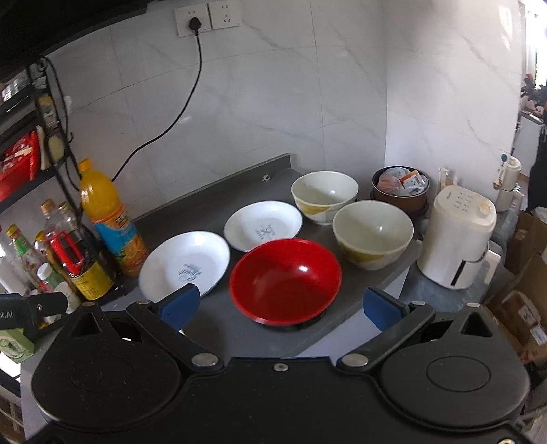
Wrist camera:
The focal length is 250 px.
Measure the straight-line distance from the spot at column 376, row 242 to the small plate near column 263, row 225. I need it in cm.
25.9 centimeters
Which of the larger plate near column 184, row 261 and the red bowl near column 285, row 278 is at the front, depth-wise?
The red bowl
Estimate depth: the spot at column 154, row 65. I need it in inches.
17.9 inches
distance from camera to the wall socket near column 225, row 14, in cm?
46.3 centimeters
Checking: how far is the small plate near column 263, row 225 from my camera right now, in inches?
23.2 inches
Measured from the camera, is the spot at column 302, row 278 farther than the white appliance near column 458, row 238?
Nope
